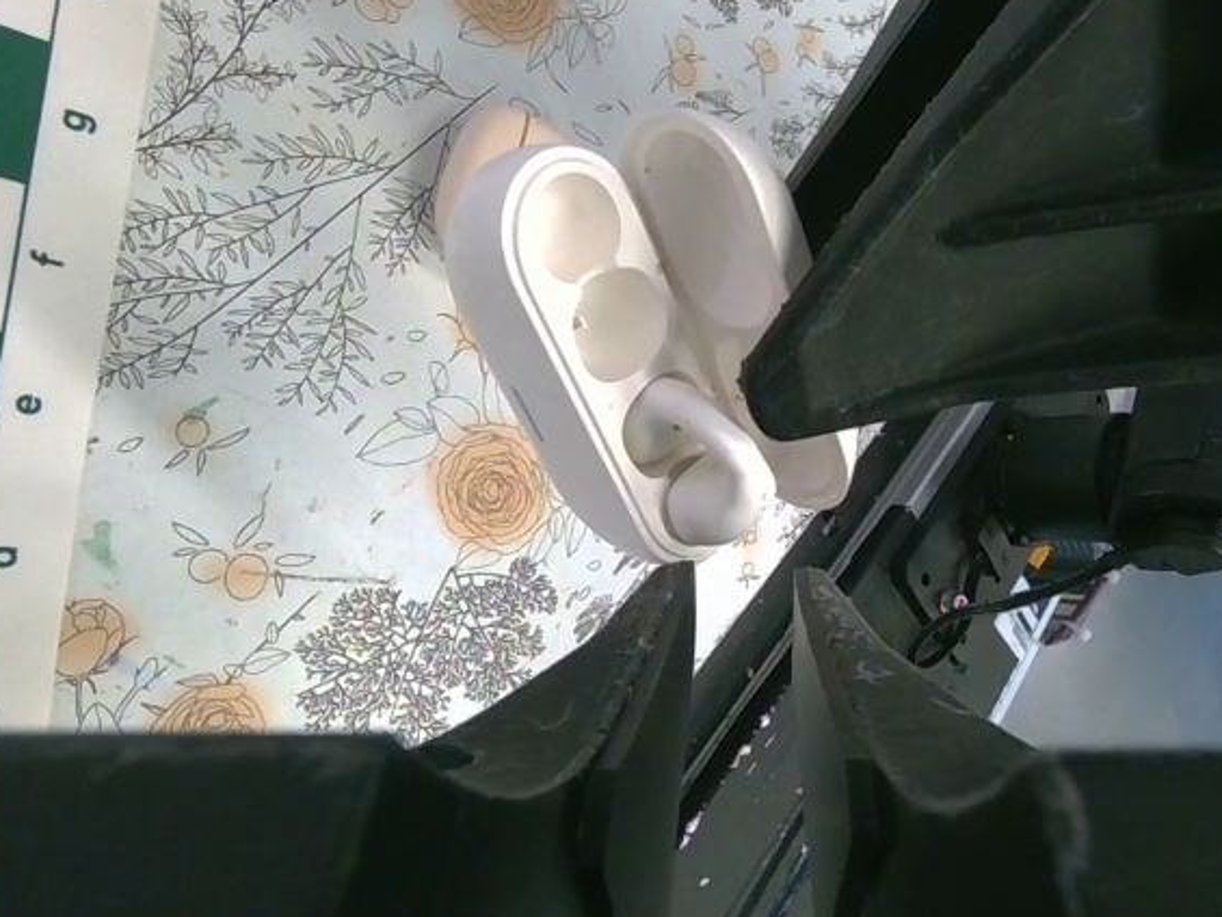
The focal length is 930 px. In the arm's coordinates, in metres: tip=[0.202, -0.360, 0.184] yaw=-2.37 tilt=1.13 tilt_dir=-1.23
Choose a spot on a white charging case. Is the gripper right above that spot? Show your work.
White charging case: pixel (623, 269)
Spot straight below the gripper: (367, 568)
Gap right in the picture ≈ -0.030 m (measured in the arm's xy plane; from this camera angle, the point appears right of the landing spot)
Gap up in the picture ≈ 0.044 m
Picture right, in the arm's axes = (cos(yaw), sin(yaw)) = (cos(-2.37), sin(-2.37)) = (-0.717, -0.697)
Picture up, in the arm's axes = (-sin(yaw), cos(yaw)) = (0.697, -0.717)
Move = gap right × picture right + gap up × picture up = -0.030 × (-0.717, -0.697) + 0.044 × (0.697, -0.717) = (0.052, -0.011) m
Goal = tip + move = (0.202, -0.360) + (0.052, -0.011) = (0.254, -0.371) m
Length of the move = √(0.052² + (-0.011)²) = 0.053 m
Lined up (within 0.02 m)? 0.053 ≥ 0.02, so no
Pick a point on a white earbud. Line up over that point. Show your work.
White earbud: pixel (682, 437)
Spot straight below the gripper: (367, 568)
Gap right in the picture ≈ -0.018 m (measured in the arm's xy plane; from this camera angle, the point appears right of the landing spot)
Gap up in the picture ≈ 0.022 m
Picture right, in the arm's axes = (cos(yaw), sin(yaw)) = (cos(-2.37), sin(-2.37)) = (-0.717, -0.697)
Picture up, in the arm's axes = (-sin(yaw), cos(yaw)) = (0.697, -0.717)
Move = gap right × picture right + gap up × picture up = -0.018 × (-0.717, -0.697) + 0.022 × (0.697, -0.717) = (0.028, -0.003) m
Goal = tip + move = (0.202, -0.360) + (0.028, -0.003) = (0.230, -0.363) m
Length of the move = √(0.028² + (-0.003)²) = 0.028 m
Lined up already (within 0.02 m)? 0.028 ≥ 0.02, so no
